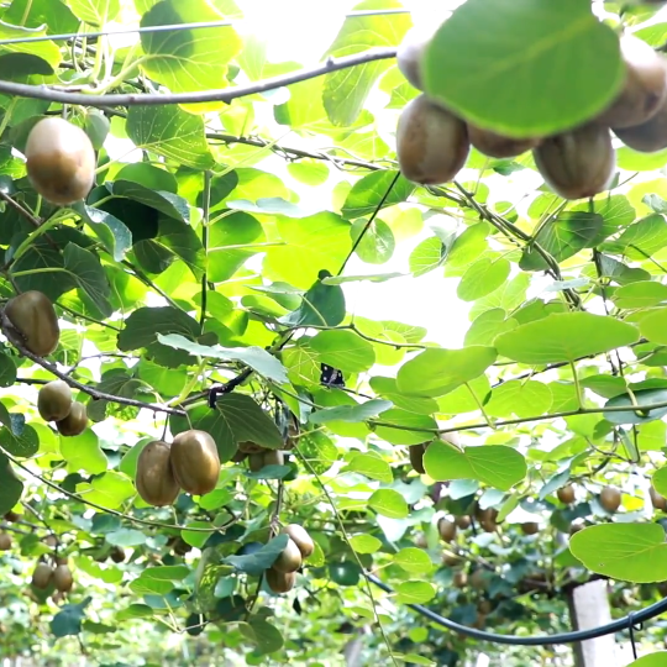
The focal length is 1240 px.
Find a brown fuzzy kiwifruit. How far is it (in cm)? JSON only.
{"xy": [663, 117], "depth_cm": 74.4}
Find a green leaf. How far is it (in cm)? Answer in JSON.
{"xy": [565, 337], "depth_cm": 99.8}
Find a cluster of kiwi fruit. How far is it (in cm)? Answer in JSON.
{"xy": [556, 155], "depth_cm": 74.9}
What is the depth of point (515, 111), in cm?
60.3
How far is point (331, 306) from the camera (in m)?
1.345
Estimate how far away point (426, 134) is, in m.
0.777
